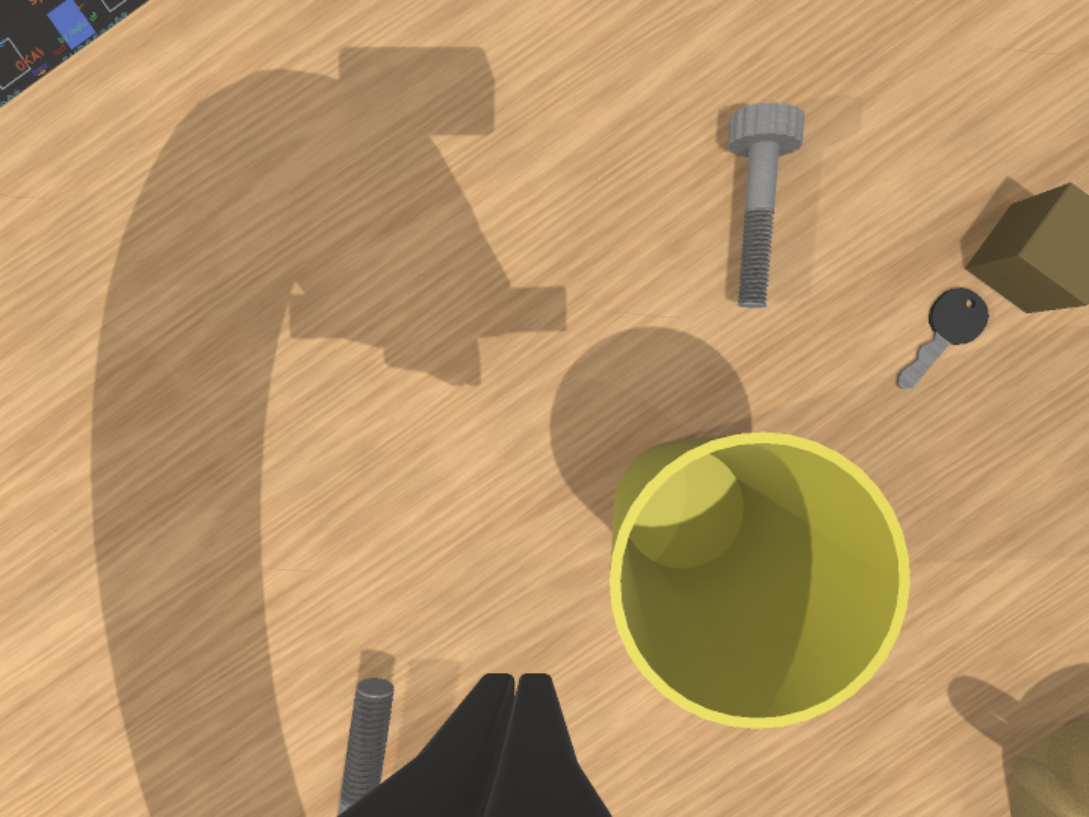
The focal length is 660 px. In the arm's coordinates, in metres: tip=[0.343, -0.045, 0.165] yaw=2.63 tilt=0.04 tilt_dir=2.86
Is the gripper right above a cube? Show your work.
Cube: at (1039, 251)
Going straight down, the gripper lands at: (533, 506)
Gap right in the picture ≈ 0.194 m
Gap up in the picture ≈ 0.101 m
Picture right, in the arm's axes = (cos(yaw), sin(yaw)) = (cos(2.63), sin(2.63)) = (-0.872, 0.490)
Picture up, in the arm's axes = (-sin(yaw), cos(yaw)) = (-0.490, -0.872)
Move = gap right * picture right + gap up * picture up = 0.194 * (-0.872, 0.490) + 0.101 * (-0.490, -0.872) = (-0.219, 0.007) m
Goal = tip + move = (0.343, -0.045) + (-0.219, 0.007) = (0.124, -0.038) m
Length of the move = sqrt((-0.219)^2 + 0.007^2) = 0.219 m
Lined up (within 0.02 m)? 0.219 >= 0.02, so no
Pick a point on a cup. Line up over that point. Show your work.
Cup: at (755, 577)
Going straight down, the gripper lands at: (533, 506)
Gap right in the picture ≈ 0.087 m
Gap up in the picture ≈ -0.022 m
Picture right, in the arm's axes = (cos(yaw), sin(yaw)) = (cos(2.63), sin(2.63)) = (-0.872, 0.490)
Picture up, in the arm's axes = (-sin(yaw), cos(yaw)) = (-0.490, -0.872)
Move = gap right * picture right + gap up * picture up = 0.087 * (-0.872, 0.490) + (-0.022) * (-0.490, -0.872) = (-0.065, 0.062) m
Goal = tip + move = (0.343, -0.045) + (-0.065, 0.062) = (0.278, 0.017) m
Length of the move = sqrt((-0.065)^2 + 0.062^2) = 0.090 m
Lined up before moving (within 0.02 m)? 0.090 >= 0.02, so no
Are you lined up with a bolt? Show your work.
Bolt: at (366, 740)
Going straight down, the gripper lands at: (533, 506)
Gap right in the picture ≈ -0.068 m
Gap up in the picture ≈ -0.090 m
Picture right, in the arm's axes = (cos(yaw), sin(yaw)) = (cos(2.63), sin(2.63)) = (-0.872, 0.490)
Picture up, in the arm's axes = (-sin(yaw), cos(yaw)) = (-0.490, -0.872)
Move = gap right * picture right + gap up * picture up = -0.068 * (-0.872, 0.490) + (-0.090) * (-0.490, -0.872) = (0.103, 0.045) m
Goal = tip + move = (0.343, -0.045) + (0.103, 0.045) = (0.446, 0.000) m
Length of the move = sqrt(0.103^2 + 0.045^2) = 0.112 m
Lined up (within 0.02 m)? 0.112 >= 0.02, so no
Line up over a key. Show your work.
Key: at (947, 330)
Going straight down, the gripper lands at: (533, 506)
Gap right in the picture ≈ 0.179 m
Gap up in the picture ≈ 0.074 m
Picture right, in the arm's axes = (cos(yaw), sin(yaw)) = (cos(2.63), sin(2.63)) = (-0.872, 0.490)
Picture up, in the arm's axes = (-sin(yaw), cos(yaw)) = (-0.490, -0.872)
Move = gap right * picture right + gap up * picture up = 0.179 * (-0.872, 0.490) + 0.074 * (-0.490, -0.872) = (-0.192, 0.023) m
Goal = tip + move = (0.343, -0.045) + (-0.192, 0.023) = (0.151, -0.022) m
Length of the move = sqrt((-0.192)^2 + 0.023^2) = 0.193 m
Lined up before moving (within 0.02 m)? 0.193 >= 0.02, so no
